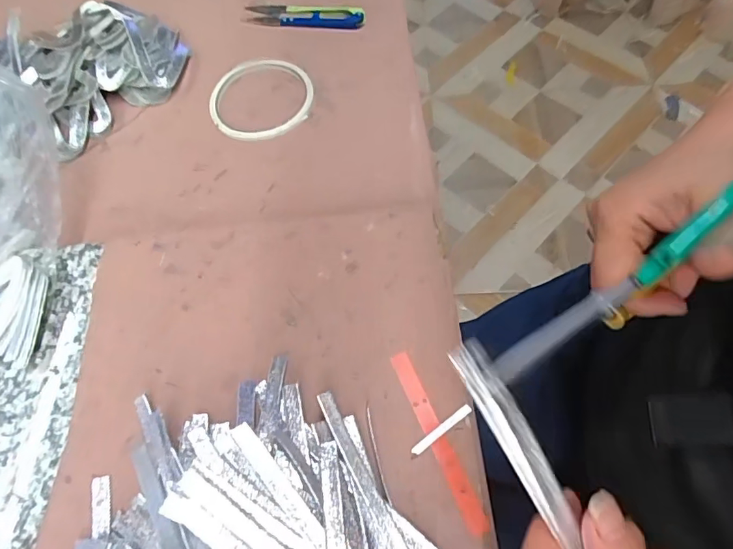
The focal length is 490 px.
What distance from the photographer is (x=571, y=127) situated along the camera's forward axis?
133.7 centimetres

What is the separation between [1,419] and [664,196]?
0.39m

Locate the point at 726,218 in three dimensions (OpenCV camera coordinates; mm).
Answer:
(158, -24, 213)

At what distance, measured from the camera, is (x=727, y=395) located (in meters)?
0.25

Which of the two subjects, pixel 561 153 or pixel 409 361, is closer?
pixel 409 361

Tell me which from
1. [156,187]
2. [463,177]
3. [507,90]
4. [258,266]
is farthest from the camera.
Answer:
[507,90]

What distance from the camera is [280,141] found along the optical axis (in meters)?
0.41

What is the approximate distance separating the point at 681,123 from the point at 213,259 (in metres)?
1.40

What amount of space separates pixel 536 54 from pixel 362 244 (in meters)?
1.36

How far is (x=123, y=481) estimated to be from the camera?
0.27 metres

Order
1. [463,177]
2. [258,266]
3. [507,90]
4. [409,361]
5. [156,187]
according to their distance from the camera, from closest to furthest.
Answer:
[409,361] < [258,266] < [156,187] < [463,177] < [507,90]

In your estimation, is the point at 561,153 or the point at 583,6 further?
the point at 583,6

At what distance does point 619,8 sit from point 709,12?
0.24 metres

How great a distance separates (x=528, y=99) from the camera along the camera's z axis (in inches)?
53.58

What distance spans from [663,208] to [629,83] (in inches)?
53.25

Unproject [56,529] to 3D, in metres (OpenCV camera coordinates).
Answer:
(-0.164, 0.134, 0.256)

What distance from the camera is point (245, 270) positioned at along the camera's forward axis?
0.32 meters

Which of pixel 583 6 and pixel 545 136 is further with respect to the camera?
pixel 583 6

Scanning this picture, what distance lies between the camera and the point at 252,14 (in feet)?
1.55

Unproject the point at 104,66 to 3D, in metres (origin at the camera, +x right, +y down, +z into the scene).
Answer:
(-0.228, -0.182, 0.423)

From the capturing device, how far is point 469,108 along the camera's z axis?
133.6 cm

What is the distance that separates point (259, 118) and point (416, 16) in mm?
1328

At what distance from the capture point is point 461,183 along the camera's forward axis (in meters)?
1.24
